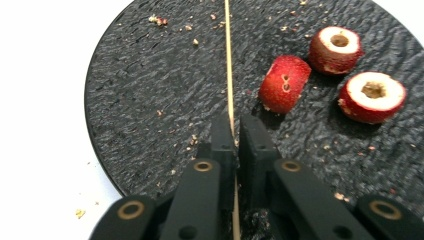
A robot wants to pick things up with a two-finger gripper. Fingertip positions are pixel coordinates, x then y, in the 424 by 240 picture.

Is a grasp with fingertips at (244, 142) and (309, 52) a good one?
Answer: Yes

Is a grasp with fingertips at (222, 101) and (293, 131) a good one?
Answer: No

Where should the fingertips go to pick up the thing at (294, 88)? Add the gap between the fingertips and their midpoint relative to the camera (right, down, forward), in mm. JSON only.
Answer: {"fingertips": [[247, 77], [315, 108]], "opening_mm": 43, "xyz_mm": [40, -16, 128]}

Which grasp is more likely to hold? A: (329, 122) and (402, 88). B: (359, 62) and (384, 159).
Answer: A

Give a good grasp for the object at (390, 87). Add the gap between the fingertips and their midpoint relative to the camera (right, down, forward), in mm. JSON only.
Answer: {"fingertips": [[320, 100], [406, 100]], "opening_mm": 48, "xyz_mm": [87, -11, 125]}

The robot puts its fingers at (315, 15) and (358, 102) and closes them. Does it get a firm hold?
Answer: No

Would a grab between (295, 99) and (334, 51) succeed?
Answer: No

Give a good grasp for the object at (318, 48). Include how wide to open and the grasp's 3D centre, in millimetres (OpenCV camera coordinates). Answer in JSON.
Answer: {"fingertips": [[295, 59], [366, 48]], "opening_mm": 48, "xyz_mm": [78, -43, 141]}

